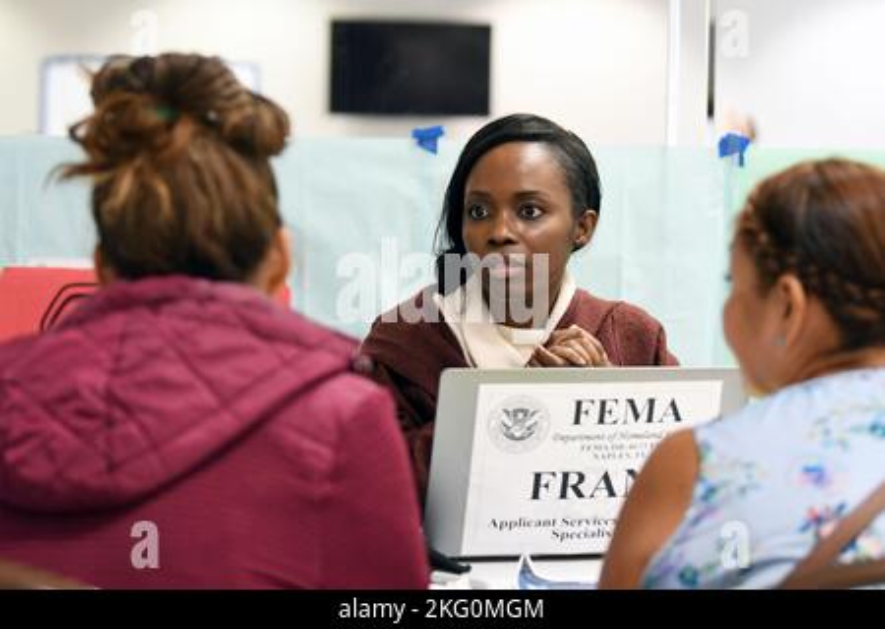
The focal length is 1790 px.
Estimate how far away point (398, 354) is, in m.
2.382
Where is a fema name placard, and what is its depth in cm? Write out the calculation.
Pixel: (567, 458)
Edge pixels: (465, 521), (714, 380)
Span in the image = √((714 − 465)² + (521 − 380)²) = 286 px
Real span ≈ 31.3 cm
Distance from the camera = focal length × real span ÷ span in the image = 1790 × 31.3 ÷ 286 = 195.9 cm
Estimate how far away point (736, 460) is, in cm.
159.4
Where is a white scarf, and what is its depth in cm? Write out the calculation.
Pixel: (492, 335)
Edge pixels: (447, 323), (555, 329)
Span in the image = √((555 − 447)² + (329 − 323)²) = 108 px
Real span ≈ 14.5 cm
Distance from the camera = focal length × real span ÷ span in the image = 1790 × 14.5 ÷ 108 = 240.3 cm
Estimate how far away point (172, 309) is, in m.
1.612
